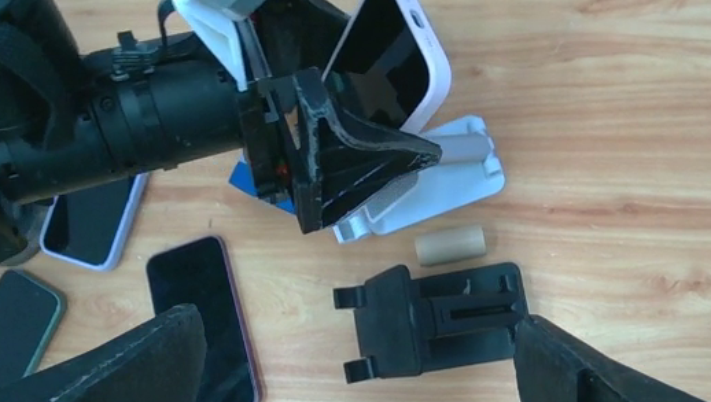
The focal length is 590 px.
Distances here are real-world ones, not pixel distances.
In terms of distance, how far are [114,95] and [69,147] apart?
0.03 meters

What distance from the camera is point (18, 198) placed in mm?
254

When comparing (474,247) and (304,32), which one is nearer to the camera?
(304,32)

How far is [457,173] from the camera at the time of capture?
446mm

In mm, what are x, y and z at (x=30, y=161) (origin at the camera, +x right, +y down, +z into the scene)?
(-131, -16, 245)

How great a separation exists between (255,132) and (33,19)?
0.295ft

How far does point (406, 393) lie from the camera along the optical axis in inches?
16.92

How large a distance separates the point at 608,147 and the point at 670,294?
117 mm

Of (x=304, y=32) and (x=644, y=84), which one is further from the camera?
(x=644, y=84)

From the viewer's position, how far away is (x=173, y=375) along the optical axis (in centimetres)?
12.7

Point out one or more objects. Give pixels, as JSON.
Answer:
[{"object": "white phone stand", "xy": [449, 176]}]

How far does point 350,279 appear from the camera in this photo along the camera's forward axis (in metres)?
0.46

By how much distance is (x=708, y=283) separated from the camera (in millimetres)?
401

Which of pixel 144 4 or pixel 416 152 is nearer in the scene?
pixel 416 152

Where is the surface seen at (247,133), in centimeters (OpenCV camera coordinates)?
(-4.6, -2.8, 25.6)

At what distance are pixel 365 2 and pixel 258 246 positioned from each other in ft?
0.79

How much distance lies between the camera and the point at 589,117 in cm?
44.9

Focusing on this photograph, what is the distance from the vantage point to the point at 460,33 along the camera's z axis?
0.49 metres
